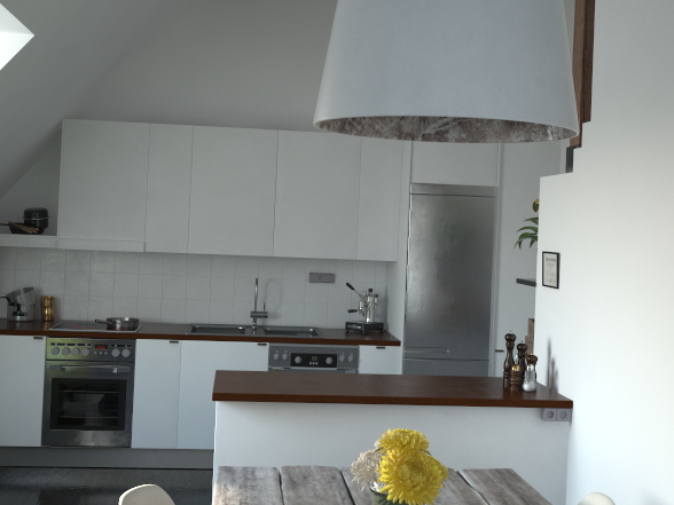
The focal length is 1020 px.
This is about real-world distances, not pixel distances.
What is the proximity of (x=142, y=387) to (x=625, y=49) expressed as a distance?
4.07 m

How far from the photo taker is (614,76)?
437cm

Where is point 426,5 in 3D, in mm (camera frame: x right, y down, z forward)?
(212, -584, 2369)

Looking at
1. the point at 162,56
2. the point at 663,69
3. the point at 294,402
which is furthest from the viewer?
the point at 162,56

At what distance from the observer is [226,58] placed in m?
7.63

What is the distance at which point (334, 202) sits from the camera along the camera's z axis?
7280 millimetres

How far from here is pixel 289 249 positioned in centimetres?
726

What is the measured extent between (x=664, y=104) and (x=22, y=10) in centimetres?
287

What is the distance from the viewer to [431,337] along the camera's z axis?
705cm

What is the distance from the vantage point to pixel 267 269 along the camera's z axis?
771cm

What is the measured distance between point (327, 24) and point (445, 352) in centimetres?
264

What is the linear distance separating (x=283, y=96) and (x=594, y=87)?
137 inches

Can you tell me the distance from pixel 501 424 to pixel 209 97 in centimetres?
385

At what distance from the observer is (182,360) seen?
6.93 metres

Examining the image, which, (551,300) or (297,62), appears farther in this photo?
(297,62)

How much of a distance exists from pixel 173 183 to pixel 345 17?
4.79m

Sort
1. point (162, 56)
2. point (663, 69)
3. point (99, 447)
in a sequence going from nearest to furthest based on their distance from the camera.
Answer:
point (663, 69)
point (99, 447)
point (162, 56)

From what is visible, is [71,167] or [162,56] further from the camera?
[162,56]

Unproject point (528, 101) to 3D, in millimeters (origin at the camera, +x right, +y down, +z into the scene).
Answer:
(452, -356, 2372)

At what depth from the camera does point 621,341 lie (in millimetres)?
4209

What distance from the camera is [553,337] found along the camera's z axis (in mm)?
5122

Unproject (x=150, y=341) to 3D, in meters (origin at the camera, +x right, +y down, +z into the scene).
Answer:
(-1.25, 0.60, 6.90)

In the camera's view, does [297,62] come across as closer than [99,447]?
No
